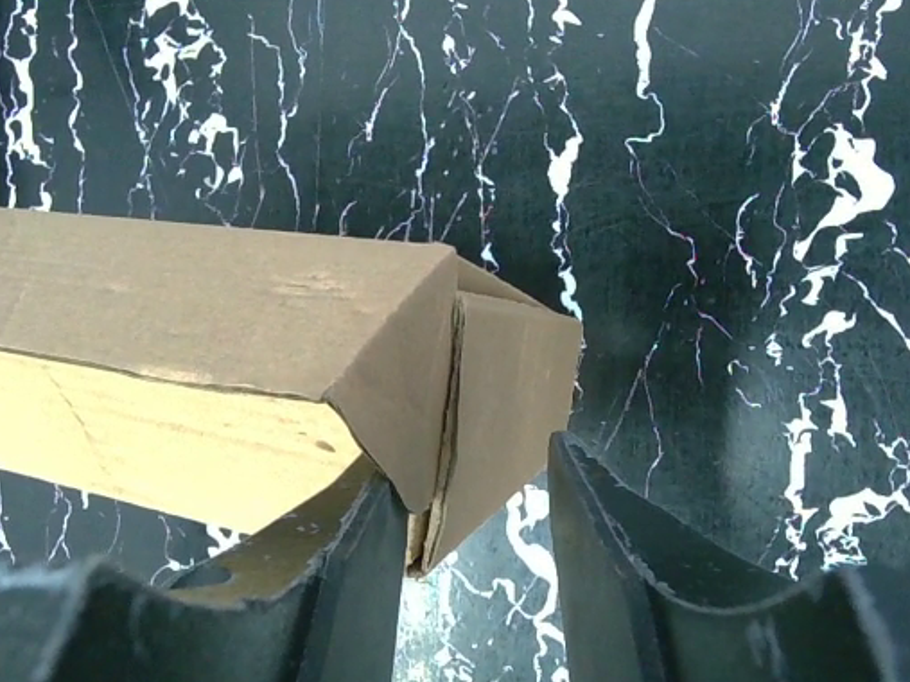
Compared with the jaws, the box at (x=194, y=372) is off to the left.
